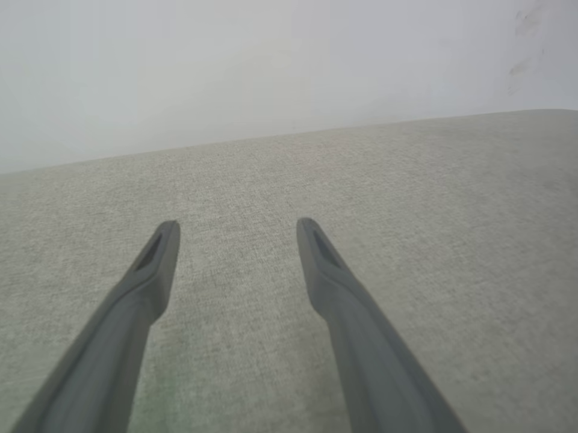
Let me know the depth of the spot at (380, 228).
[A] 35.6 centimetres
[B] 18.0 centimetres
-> [B] 18.0 centimetres
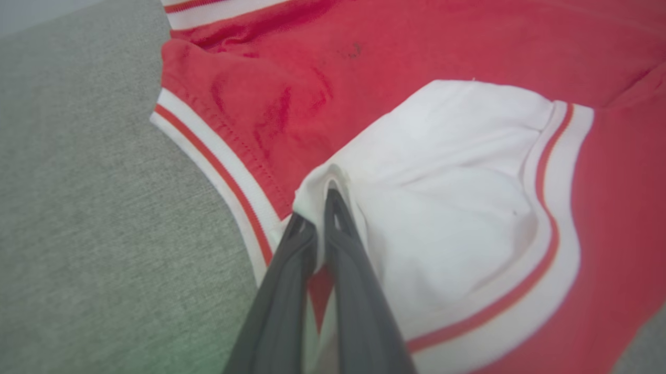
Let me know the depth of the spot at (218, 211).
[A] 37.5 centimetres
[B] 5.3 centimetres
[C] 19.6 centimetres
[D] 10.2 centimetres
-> [D] 10.2 centimetres
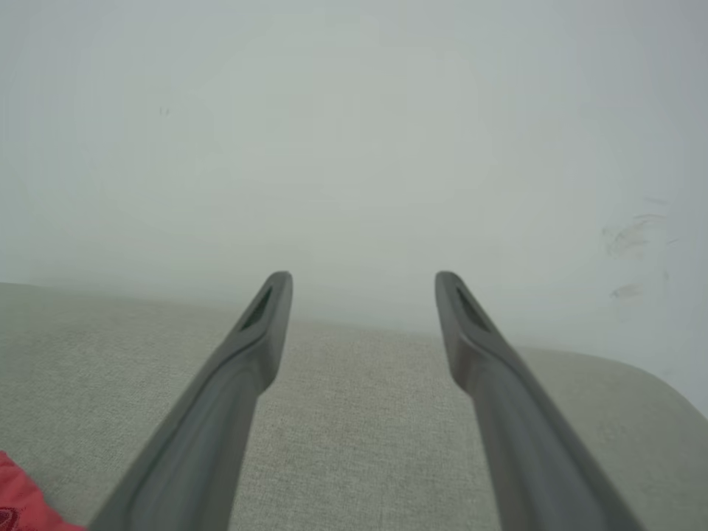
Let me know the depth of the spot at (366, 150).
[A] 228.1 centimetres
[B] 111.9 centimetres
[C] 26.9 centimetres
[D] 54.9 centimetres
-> [D] 54.9 centimetres
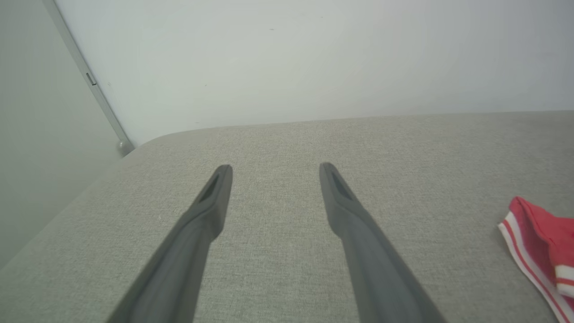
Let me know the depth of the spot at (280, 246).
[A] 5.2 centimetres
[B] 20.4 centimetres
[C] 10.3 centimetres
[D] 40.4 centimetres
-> [B] 20.4 centimetres
